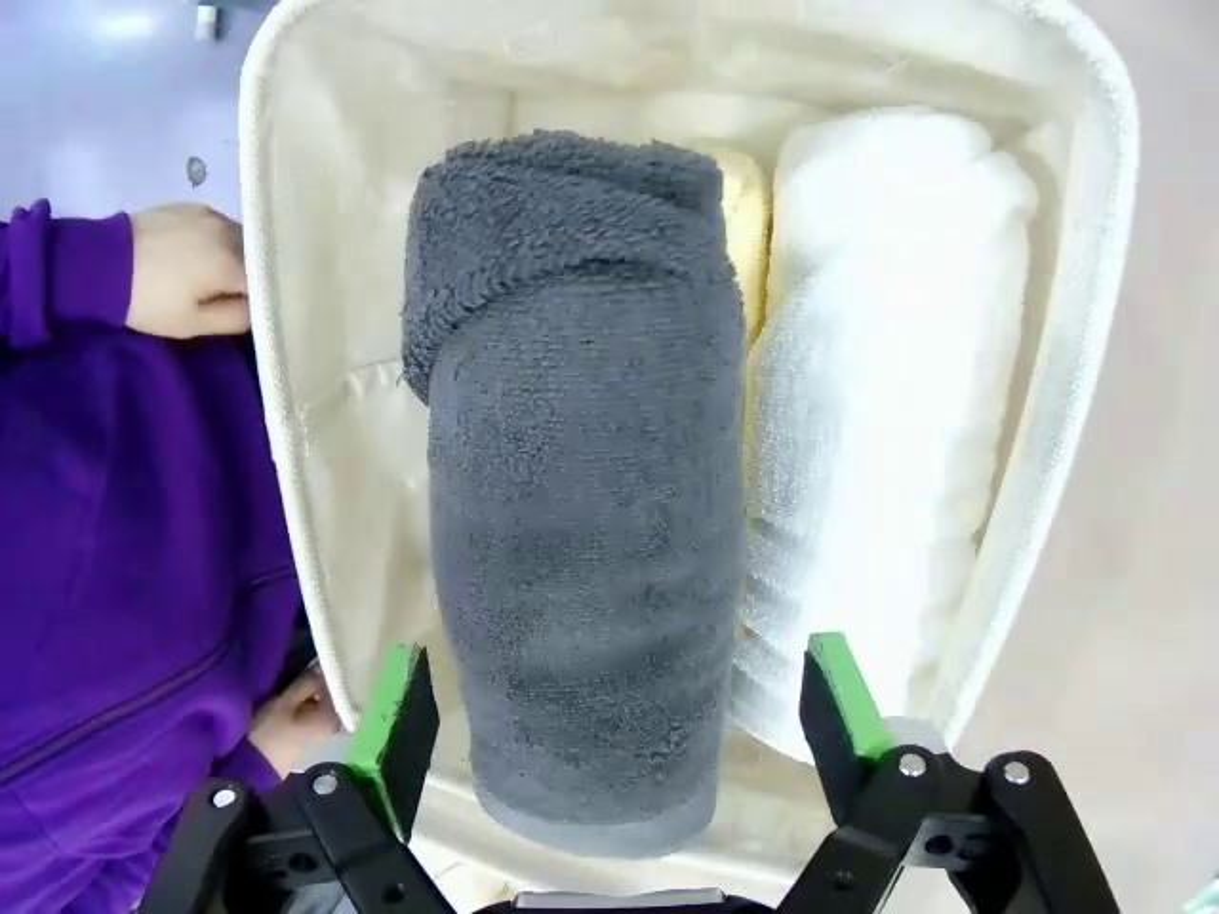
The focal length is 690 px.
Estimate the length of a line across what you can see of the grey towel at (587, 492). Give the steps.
True span: about 6.7 cm
Edges: (431, 492), (741, 492)
Span in the image = 741 - 431 = 310 px
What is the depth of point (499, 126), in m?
0.252
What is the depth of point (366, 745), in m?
0.106
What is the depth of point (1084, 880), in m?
0.062
